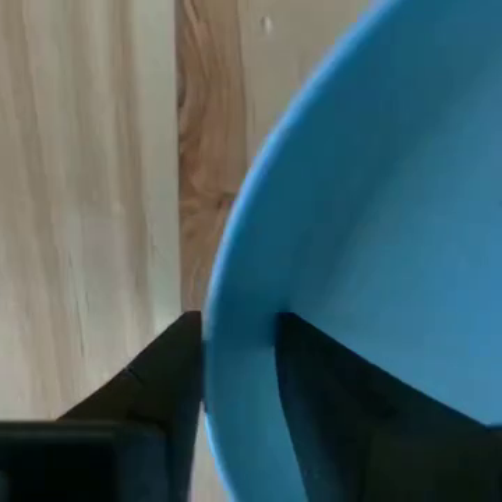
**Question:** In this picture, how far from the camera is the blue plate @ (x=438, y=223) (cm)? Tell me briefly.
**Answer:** The camera is 10.2cm from the blue plate @ (x=438, y=223).

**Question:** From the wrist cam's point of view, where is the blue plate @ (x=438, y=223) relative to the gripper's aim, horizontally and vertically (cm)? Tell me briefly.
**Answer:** Just 4.3cm right and 2.7cm up.

